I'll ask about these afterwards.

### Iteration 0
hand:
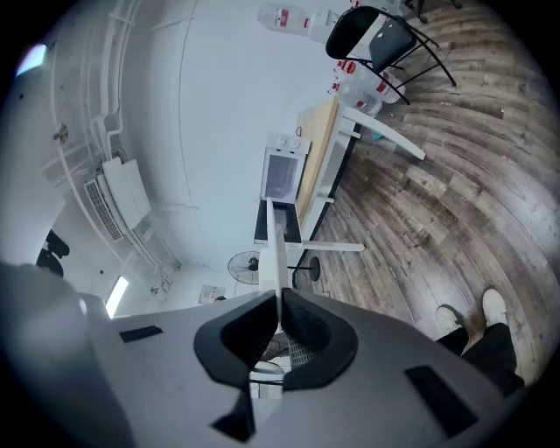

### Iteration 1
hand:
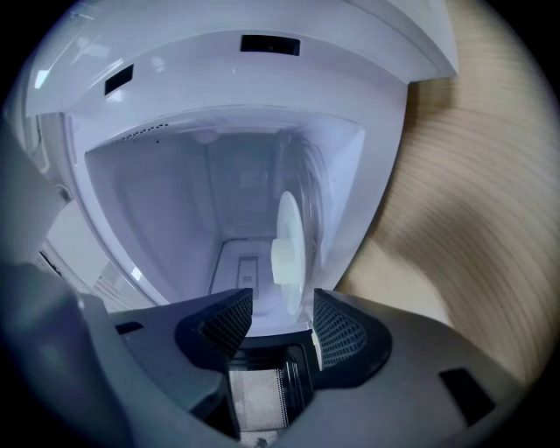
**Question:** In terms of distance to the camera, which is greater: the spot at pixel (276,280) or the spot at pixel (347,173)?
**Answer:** spot at pixel (276,280)

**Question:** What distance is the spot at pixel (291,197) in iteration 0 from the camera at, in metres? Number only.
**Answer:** 0.83

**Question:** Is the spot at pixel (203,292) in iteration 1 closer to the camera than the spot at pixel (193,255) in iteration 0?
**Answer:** yes

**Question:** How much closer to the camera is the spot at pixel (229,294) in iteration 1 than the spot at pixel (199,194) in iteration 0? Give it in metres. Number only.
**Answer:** 1.65

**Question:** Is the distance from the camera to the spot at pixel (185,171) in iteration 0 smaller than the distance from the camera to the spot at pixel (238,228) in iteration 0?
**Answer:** yes

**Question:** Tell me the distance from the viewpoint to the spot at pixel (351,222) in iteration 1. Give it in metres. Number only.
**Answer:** 0.08

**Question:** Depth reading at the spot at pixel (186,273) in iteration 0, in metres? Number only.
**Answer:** 3.00

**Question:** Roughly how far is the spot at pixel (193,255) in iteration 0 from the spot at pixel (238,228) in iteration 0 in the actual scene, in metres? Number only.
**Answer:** 1.70

